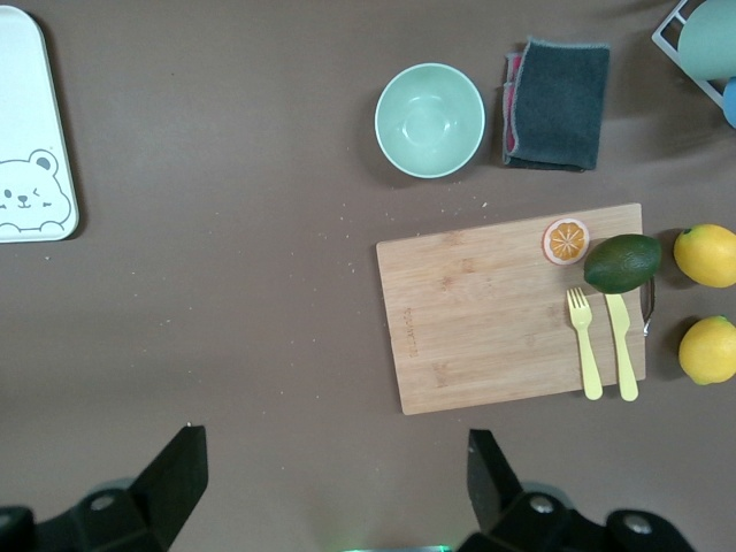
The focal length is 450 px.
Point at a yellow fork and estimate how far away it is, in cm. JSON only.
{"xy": [581, 315], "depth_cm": 55.7}
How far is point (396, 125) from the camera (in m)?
0.52
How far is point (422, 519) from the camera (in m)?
0.65
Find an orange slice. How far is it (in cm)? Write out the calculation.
Location: (566, 240)
Endpoints: (543, 241), (589, 241)
Span in the image = 589 - 543 = 46 px
True span: about 5.7 cm
Distance from the camera = focal length * true span / span in the image = 450 * 5.7 / 46 = 55.8 cm
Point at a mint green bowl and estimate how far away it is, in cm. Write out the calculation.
Location: (430, 114)
Endpoints: (430, 63), (430, 177)
Span in the image = 177 - 63 = 114 px
True span: about 12.0 cm
Distance from the camera = focal length * true span / span in the image = 450 * 12.0 / 114 = 47.4 cm
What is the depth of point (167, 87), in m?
0.53
